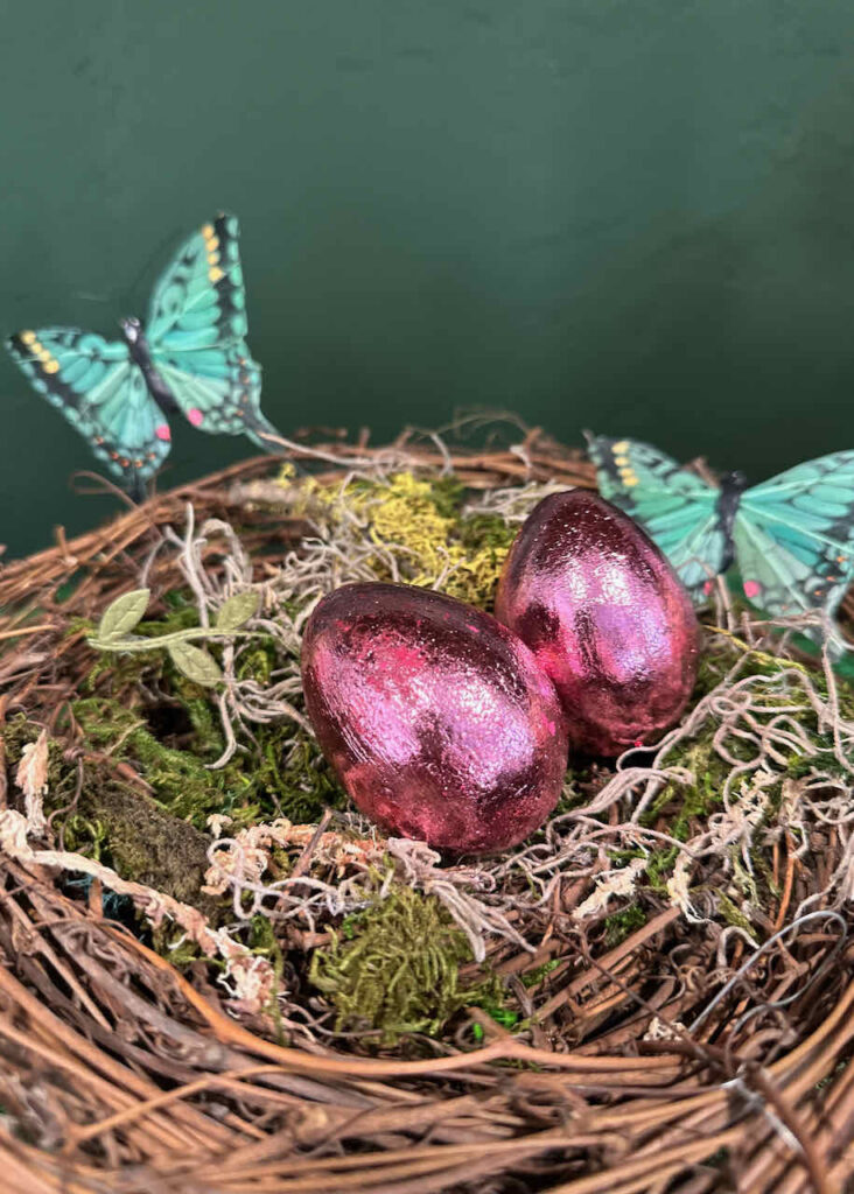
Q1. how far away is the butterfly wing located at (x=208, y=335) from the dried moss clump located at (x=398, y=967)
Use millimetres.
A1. About 153 mm.

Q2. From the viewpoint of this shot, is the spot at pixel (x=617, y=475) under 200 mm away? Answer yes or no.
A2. no

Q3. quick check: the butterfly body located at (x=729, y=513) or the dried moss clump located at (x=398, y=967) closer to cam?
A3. Closer: the dried moss clump

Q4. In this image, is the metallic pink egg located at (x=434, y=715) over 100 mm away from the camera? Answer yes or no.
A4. yes

